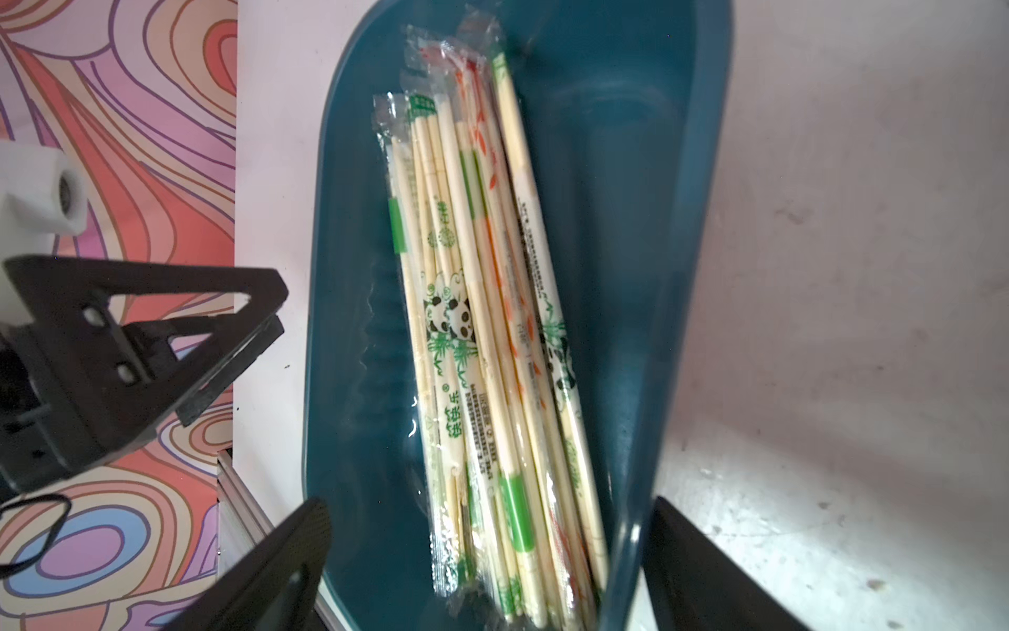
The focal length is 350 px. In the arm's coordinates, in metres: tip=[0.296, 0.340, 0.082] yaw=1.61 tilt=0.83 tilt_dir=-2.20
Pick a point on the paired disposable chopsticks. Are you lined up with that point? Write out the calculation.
Paired disposable chopsticks: pixel (482, 328)
Spot straight below the gripper: (584, 457)
Error right in the picture: about -0.037 m
Error up in the picture: about 0.045 m
Picture right, in the arm's axes = (cos(yaw), sin(yaw)) = (cos(1.61), sin(1.61)) = (-0.039, 0.999)
Picture up, in the arm's axes = (-sin(yaw), cos(yaw)) = (-0.999, -0.039)
Move = error right * picture right + error up * picture up = -0.037 * (-0.039, 0.999) + 0.045 * (-0.999, -0.039) = (-0.044, -0.039) m
Target = tip + move = (0.296, 0.340) + (-0.044, -0.039) = (0.252, 0.301) m
Distance to move = sqrt((-0.044)^2 + (-0.039)^2) = 0.059 m
Lined up (within 0.02 m)? 0.059 >= 0.02, so no
